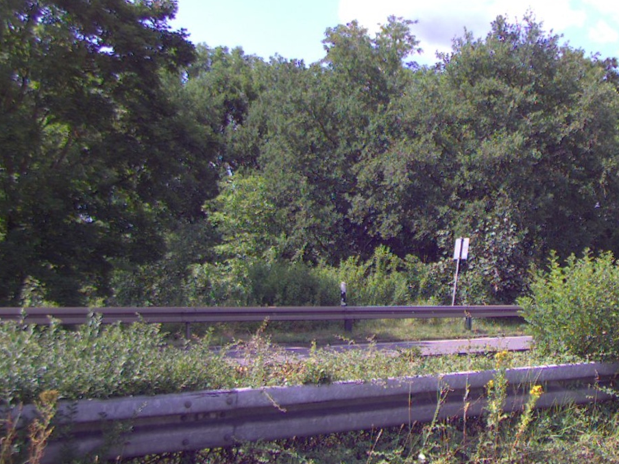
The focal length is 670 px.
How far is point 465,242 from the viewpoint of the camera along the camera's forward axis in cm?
2126

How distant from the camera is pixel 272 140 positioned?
32.6m

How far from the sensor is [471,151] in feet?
72.4

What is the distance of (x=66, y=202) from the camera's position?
16667 millimetres

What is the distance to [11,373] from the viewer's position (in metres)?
3.32

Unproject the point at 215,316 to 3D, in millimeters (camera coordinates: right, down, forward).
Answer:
(-2030, 1797, 15118)

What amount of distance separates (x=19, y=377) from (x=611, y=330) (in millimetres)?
3942

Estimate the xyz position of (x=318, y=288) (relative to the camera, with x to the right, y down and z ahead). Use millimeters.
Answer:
(279, 1467, 18297)

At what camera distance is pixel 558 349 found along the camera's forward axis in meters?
4.72

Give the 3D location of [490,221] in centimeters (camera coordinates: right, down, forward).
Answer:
(566, -31, 2066)

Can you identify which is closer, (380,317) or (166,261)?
(380,317)

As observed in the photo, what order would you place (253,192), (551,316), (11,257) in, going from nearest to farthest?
1. (551,316)
2. (11,257)
3. (253,192)

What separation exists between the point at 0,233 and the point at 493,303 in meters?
13.0

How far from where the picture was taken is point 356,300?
741 inches

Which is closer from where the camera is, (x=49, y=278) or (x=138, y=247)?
(x=49, y=278)

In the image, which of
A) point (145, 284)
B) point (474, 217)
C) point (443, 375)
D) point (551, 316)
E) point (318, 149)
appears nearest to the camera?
point (443, 375)

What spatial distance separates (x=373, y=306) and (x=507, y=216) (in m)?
7.30

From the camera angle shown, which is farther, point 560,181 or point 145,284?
point 145,284

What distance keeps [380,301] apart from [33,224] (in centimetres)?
915

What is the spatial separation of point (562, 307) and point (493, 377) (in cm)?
115

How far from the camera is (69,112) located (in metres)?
14.8

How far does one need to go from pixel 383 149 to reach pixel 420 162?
4.53 ft

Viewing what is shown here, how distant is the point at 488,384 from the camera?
4191 mm
